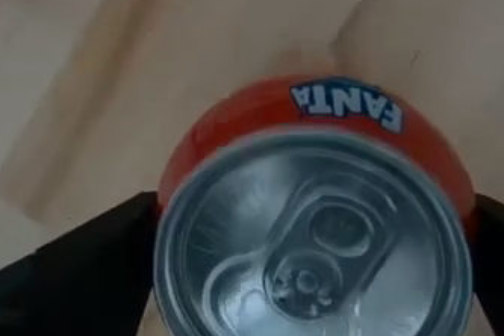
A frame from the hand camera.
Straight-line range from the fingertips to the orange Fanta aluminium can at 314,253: 22 mm.
